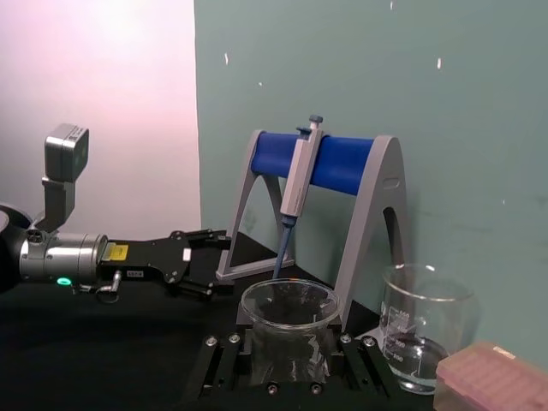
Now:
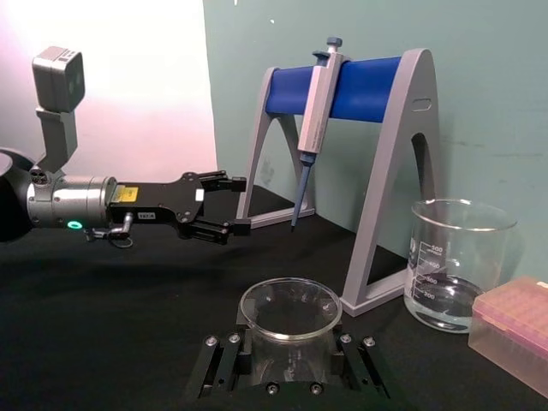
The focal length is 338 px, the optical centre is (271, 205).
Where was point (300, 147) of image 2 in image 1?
[282, 210]
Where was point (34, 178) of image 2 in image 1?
[30, 237]
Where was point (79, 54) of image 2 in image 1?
[86, 131]
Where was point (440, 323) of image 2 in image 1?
[408, 383]
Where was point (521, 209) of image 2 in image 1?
[478, 277]
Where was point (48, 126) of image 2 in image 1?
[51, 193]
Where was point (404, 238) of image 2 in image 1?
[377, 296]
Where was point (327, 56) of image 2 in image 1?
[309, 131]
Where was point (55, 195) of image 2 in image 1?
[48, 253]
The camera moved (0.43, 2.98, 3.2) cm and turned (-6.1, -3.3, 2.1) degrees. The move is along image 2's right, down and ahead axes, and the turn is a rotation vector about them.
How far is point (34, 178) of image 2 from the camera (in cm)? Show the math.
In image 1: (30, 237)
Lens distortion: small
Corrected for the turn = (30, 237) rotated by (6.1, 3.3, -2.1) degrees = (60, 208)
Shift in y = 208 - 178 = 30 px
Pixels from centre = 208 - 205 = 3 px
Depth = (focal length * move down - pixels from centre * move ahead) / shift = (338 * 2.98 - 3 * 3.2) / 30 = (1007.24 - 9.6) / 30 = 997.64 / 30 = 33.3 cm
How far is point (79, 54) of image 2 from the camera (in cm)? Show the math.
In image 1: (86, 131)
Lens distortion: small
Corrected for the turn = (86, 131) rotated by (6.1, 3.3, -2.1) degrees = (103, 102)
Shift in y = 102 - 54 = 48 px
Pixels from centre = 102 - 205 = -103 px
Depth = (focal length * move down - pixels from centre * move ahead) / shift = (338 * 2.98 - (-103) * 3.2) / 48 = (1007.24 - (-329.6)) / 48 = 1336.84 / 48 = 27.9 cm
